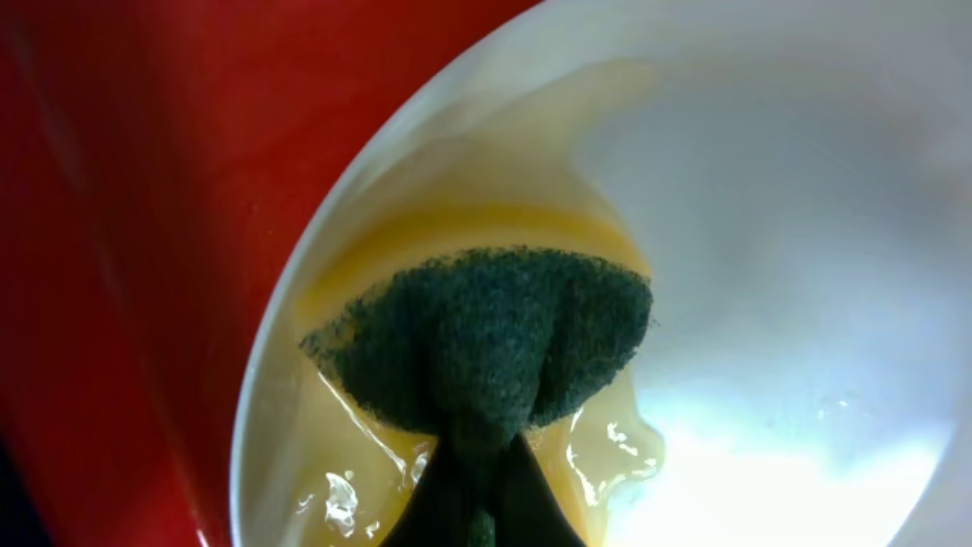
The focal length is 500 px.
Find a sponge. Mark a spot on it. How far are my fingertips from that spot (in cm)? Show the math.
Where the fingertips would meet: pixel (482, 449), depth ≈ 9.5 cm
Sponge: pixel (471, 350), depth ≈ 8.9 cm
Ahead = object depth − fingertip depth = 8.9 − 9.5 = -0.6 cm
Right of the fingertips ≈ -0.2 cm
Down from the fingertips ≈ -2.0 cm
Straight-line distance = √(ahead² + right² + down²) = √((-0.6)² + (-0.2)² + (-2.0)²) = 2.1 cm
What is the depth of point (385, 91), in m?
0.090
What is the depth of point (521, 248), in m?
0.091
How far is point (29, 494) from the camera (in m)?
0.093
